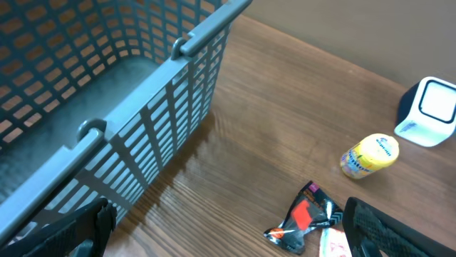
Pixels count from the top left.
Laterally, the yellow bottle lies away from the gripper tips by 24.6 centimeters to the right.
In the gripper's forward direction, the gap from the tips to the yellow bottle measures 25.8 centimeters.
